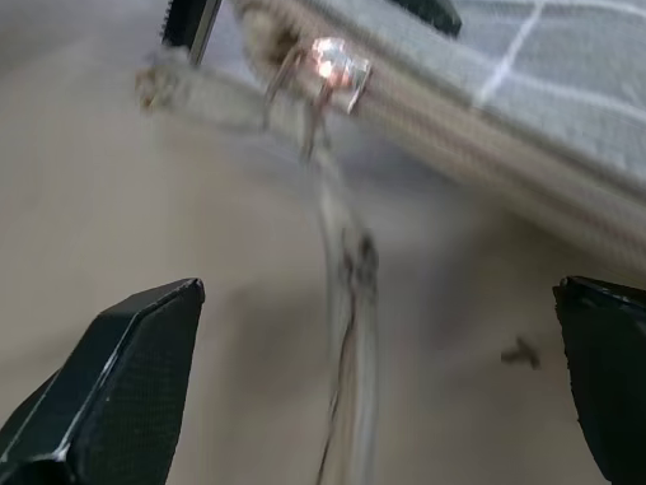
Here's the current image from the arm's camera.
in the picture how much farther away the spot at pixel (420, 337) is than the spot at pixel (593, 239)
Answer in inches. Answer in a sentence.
Measured from the camera, the spot at pixel (420, 337) sits behind the spot at pixel (593, 239) by 1.1 inches.
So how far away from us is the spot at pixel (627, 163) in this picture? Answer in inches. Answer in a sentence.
The spot at pixel (627, 163) sits 3.3 inches from the camera.
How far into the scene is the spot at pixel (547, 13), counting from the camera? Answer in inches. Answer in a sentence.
Relative to the camera, the spot at pixel (547, 13) sits at a depth of 4.8 inches.
